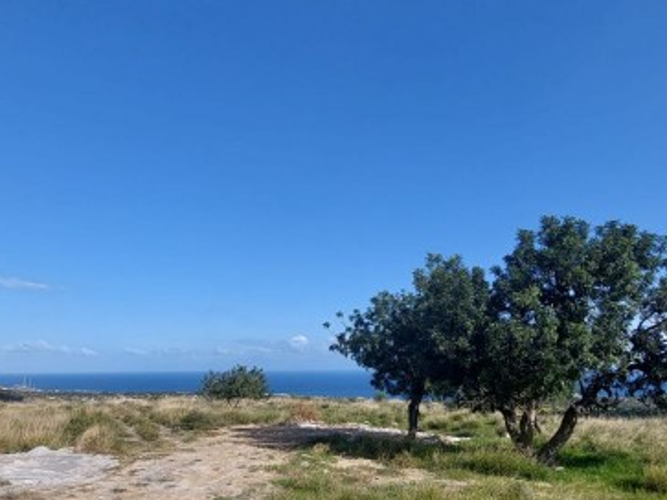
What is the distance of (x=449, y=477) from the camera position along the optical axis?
38.1ft

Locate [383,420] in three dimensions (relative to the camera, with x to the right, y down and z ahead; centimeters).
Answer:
(269, 922, 2811)

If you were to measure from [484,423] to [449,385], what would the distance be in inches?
493

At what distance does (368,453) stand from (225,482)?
521 cm

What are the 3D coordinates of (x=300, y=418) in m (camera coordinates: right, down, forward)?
(-1.65, 8.84, 27.42)

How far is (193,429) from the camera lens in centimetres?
2218

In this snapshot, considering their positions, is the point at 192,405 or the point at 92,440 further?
the point at 192,405

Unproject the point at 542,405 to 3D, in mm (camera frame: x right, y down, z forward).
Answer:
(6315, 4758, 15707)

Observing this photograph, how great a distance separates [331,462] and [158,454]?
5.20 metres

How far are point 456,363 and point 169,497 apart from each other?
7.89 m

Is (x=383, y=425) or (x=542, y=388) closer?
(x=542, y=388)

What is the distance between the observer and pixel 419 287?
16500mm

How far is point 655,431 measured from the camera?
761 inches

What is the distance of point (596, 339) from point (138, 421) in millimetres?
16782

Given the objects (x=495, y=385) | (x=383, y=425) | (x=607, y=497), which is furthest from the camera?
(x=383, y=425)

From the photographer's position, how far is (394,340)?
17859mm

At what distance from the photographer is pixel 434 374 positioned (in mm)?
14816

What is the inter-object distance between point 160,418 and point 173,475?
1282 centimetres

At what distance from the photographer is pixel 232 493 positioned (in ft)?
32.6

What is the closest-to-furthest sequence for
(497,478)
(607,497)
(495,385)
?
(607,497)
(497,478)
(495,385)

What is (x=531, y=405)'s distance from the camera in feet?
46.8

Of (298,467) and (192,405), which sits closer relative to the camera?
(298,467)

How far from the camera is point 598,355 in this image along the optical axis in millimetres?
12642
